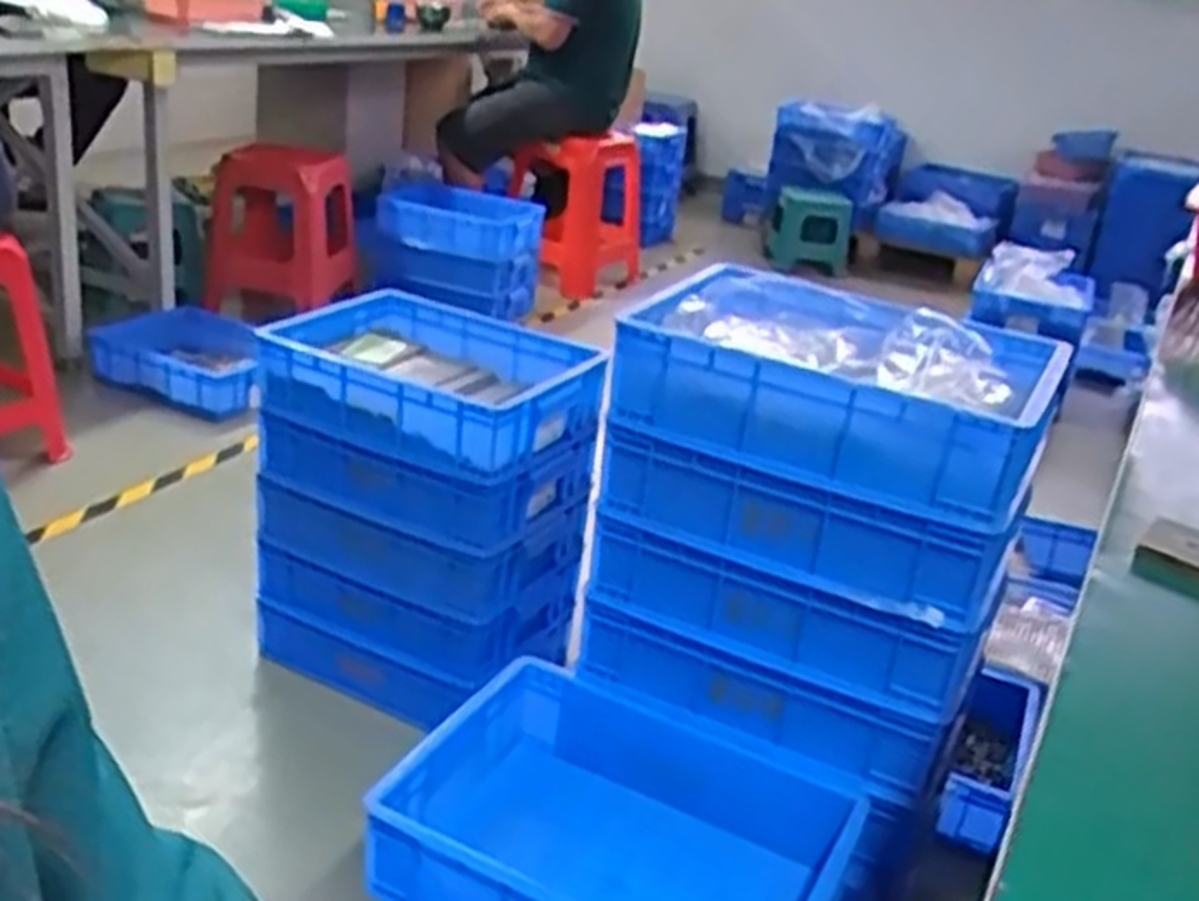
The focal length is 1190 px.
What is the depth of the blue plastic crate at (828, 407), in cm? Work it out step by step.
Edge pixels: (614, 331), (1042, 436)
Physical size ≈ 45.4 cm
Size in pixels = √((1042 - 614)² + (436 - 331)²) = 441 px
Distance = focal length × physical size / size in pixels = 1190 × 45.4 / 441 = 122.5 cm
